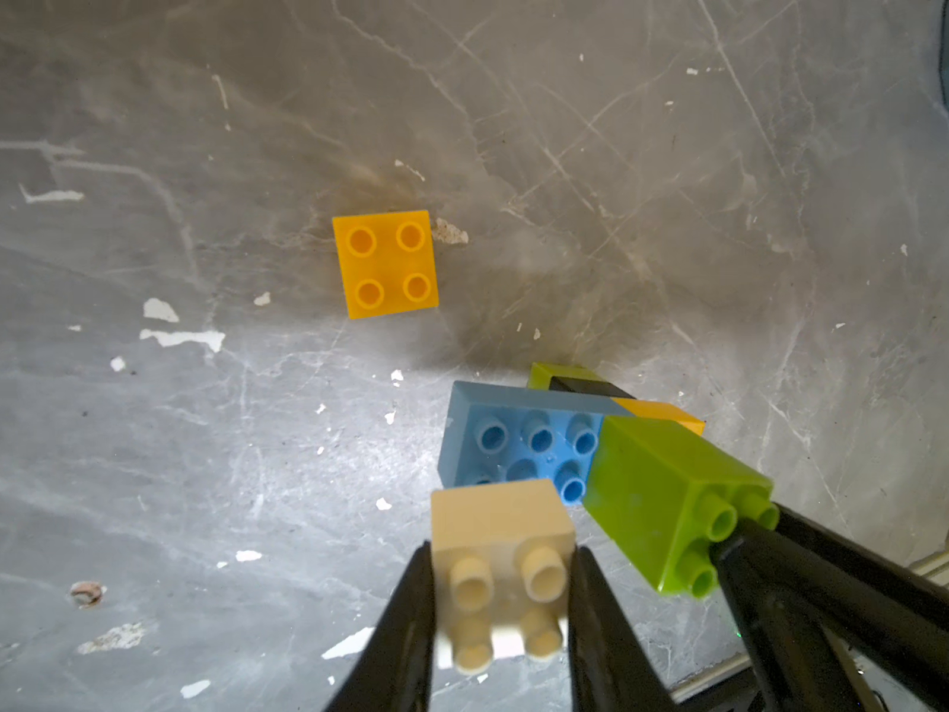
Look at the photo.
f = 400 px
Compute the displacement from the fingertips to the long blue brick located at (516, 434) in the end-effector frame.
right by 0.7 cm; up by 1.2 cm; forward by 3.4 cm
Tell me the along-axis distance from the gripper's tips to the lime green brick located at (671, 493).
around 1.2 cm
What's the remaining forward stroke to the yellow lego brick located at (386, 256)?
around 7.1 cm
Is the yellow lego brick located at (386, 256) left or right of the gripper, and by how much?
left by 3.6 cm
